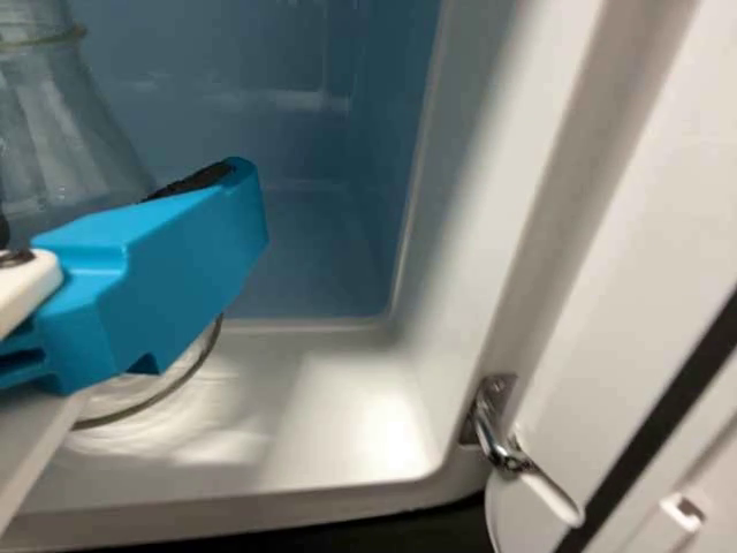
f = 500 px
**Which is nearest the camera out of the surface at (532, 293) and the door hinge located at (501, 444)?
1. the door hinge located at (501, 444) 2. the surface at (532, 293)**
2

